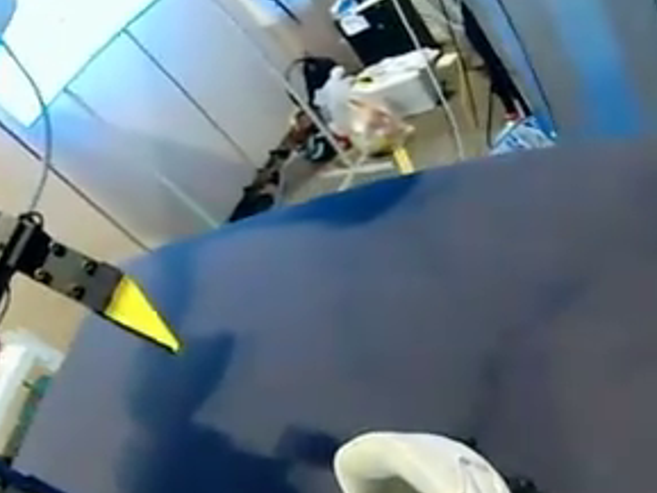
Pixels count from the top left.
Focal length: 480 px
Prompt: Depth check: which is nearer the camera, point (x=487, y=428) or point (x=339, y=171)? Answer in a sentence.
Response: Point (x=487, y=428) is closest.

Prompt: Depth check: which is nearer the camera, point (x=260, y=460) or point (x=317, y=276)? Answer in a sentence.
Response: Point (x=260, y=460) is closest.

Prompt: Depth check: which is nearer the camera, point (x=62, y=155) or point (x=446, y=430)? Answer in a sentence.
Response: Point (x=446, y=430) is closest.

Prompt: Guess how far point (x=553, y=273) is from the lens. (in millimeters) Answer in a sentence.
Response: I'd estimate 315 millimetres.

